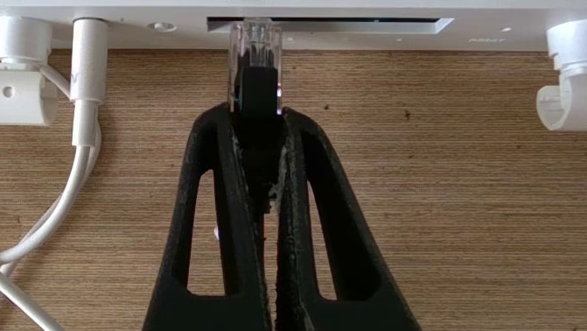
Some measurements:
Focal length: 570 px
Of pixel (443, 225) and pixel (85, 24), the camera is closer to pixel (85, 24).
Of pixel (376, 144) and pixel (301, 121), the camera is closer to pixel (301, 121).
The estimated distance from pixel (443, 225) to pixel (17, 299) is 4.4 in.
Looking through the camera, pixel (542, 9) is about 5.1 in away.
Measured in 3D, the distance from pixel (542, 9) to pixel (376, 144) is 1.9 in.
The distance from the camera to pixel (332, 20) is 5.4 in.
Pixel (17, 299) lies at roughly 5.3 in from the camera.
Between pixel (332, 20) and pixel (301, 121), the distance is 1.3 in.
